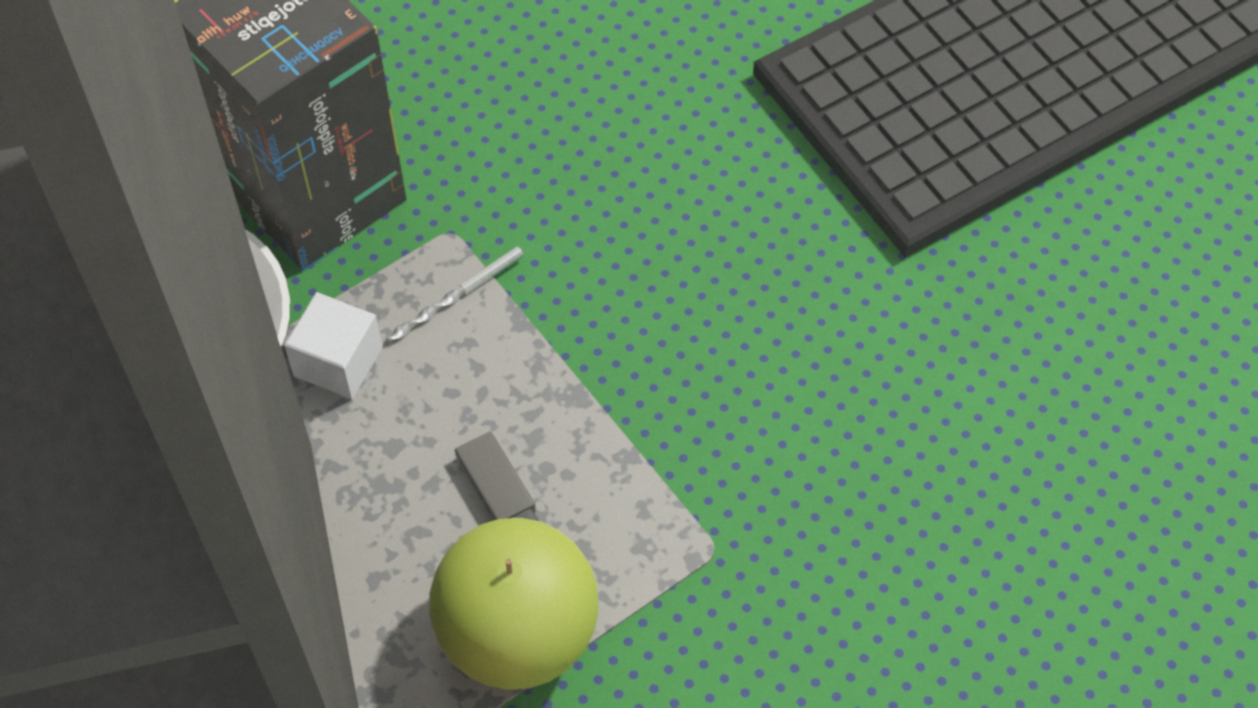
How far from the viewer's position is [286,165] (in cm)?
87.0

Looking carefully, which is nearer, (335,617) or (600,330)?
(335,617)

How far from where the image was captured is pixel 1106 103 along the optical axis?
0.966 meters

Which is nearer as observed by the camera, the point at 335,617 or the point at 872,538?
the point at 335,617

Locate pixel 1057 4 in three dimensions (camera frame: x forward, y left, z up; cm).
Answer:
(99.8, -21.6, 17.6)

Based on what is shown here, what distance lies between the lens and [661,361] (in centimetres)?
91.4

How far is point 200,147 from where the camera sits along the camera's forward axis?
1.989 ft

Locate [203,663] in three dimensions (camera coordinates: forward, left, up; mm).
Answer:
(823, 177, -129)

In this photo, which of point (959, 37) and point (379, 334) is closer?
point (379, 334)

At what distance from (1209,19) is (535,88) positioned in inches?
13.44

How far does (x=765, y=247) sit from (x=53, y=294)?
1.335 feet

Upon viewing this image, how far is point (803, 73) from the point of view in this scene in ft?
3.203

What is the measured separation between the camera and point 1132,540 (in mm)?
868

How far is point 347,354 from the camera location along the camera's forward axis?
87.8 centimetres

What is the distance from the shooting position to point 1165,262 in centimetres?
94.1

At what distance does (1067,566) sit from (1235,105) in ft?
0.898

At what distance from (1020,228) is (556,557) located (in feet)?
0.990

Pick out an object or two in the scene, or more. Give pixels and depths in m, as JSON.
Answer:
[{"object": "box", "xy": [299, 116], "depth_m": 0.852}, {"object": "plug", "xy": [495, 479], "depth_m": 0.870}]
